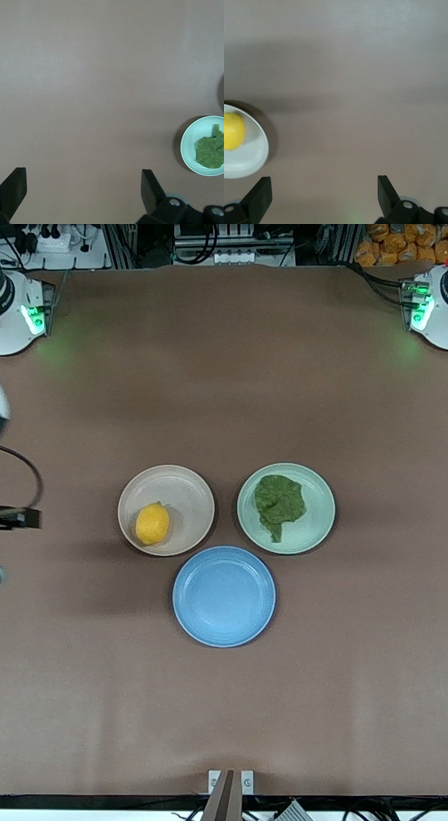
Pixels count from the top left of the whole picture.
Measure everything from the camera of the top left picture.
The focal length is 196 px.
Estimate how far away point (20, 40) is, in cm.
63.2
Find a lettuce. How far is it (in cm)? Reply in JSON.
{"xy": [211, 150], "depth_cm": 62.9}
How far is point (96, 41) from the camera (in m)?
0.626
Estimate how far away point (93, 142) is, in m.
0.656
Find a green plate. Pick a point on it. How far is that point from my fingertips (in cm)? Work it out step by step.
Where the fingertips would meet: at (84, 179), depth ~ 16.4 cm
Green plate: at (190, 136), depth ~ 63.7 cm
Ahead = object depth - fingertip depth = 63.7 - 16.4 = 47.3 cm
Right of the fingertips ~ 32.0 cm
Down from the fingertips ~ 3.9 cm
Distance = sqrt(ahead**2 + right**2 + down**2) = sqrt(47.3**2 + 32.0**2 + 3.9**2) = 57.2 cm
